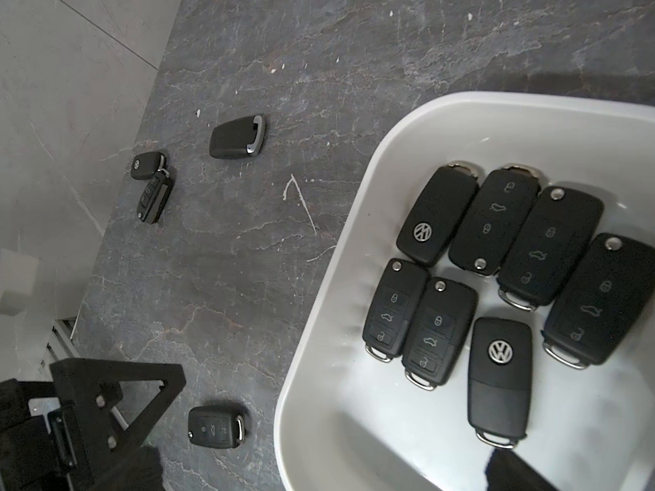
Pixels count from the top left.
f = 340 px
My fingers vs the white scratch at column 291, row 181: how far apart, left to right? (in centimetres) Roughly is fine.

left: 4 cm

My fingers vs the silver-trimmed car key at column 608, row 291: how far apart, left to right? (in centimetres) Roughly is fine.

right: 14 cm

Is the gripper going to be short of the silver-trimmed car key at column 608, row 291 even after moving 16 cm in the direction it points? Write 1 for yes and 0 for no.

0

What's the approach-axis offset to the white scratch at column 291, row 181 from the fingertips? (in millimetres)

271 mm

